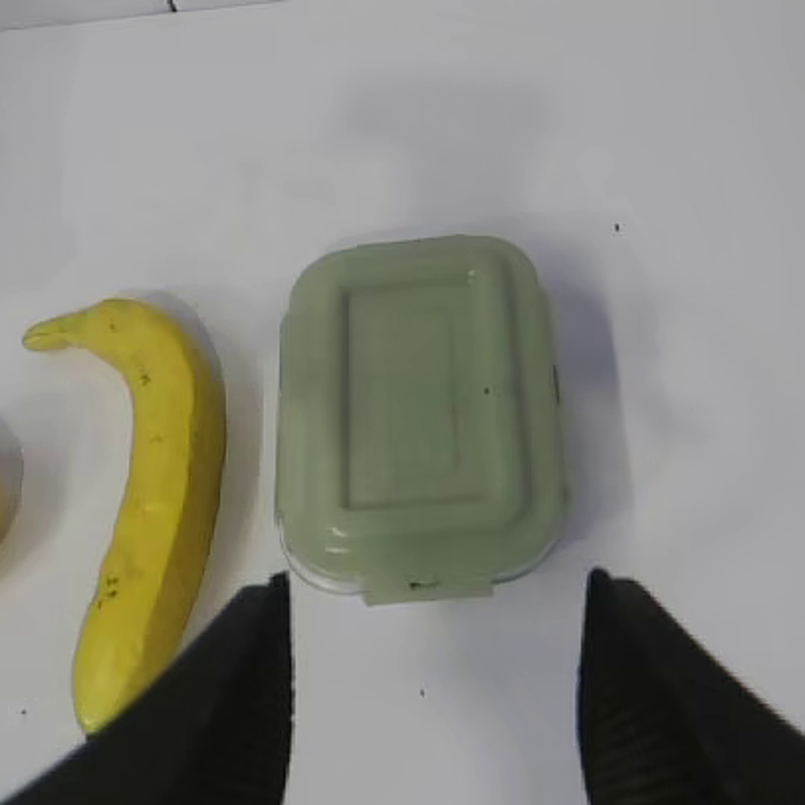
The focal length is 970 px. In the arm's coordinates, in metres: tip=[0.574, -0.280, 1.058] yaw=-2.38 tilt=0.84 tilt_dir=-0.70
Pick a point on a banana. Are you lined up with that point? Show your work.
Banana: pixel (155, 498)
Where the gripper would land if it went straight down: (503, 785)
Error right in the image: about -0.130 m
Error up in the image: about 0.106 m
Image right, in the arm's axes = (cos(yaw), sin(yaw)) = (cos(-2.38), sin(-2.38)) = (-0.724, -0.690)
Image up, in the arm's axes = (-sin(yaw), cos(yaw)) = (0.690, -0.724)
Move = error right * image right + error up * image up = -0.130 * (-0.724, -0.690) + 0.106 * (0.690, -0.724) = (0.167, 0.013) m
Goal = tip + move = (0.574, -0.280) + (0.167, 0.013) = (0.741, -0.267) m
Length of the move = sqrt(0.167^2 + 0.013^2) = 0.168 m
Lined up (within 0.02 m)? 0.168 >= 0.02, so no
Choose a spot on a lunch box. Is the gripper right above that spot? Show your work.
Lunch box: pixel (421, 407)
Where the gripper would land if it went straight down: (503, 785)
Error right in the image: about -0.023 m
Error up in the image: about 0.128 m
Image right, in the arm's axes = (cos(yaw), sin(yaw)) = (cos(-2.38), sin(-2.38)) = (-0.724, -0.690)
Image up, in the arm's axes = (-sin(yaw), cos(yaw)) = (0.690, -0.724)
Move = error right * image right + error up * image up = -0.023 * (-0.724, -0.690) + 0.128 * (0.690, -0.724) = (0.105, -0.077) m
Goal = tip + move = (0.574, -0.280) + (0.105, -0.077) = (0.679, -0.357) m
Length of the move = sqrt(0.105^2 + (-0.077)^2) = 0.130 m
Lined up (within 0.02 m)? 0.130 >= 0.02, so no
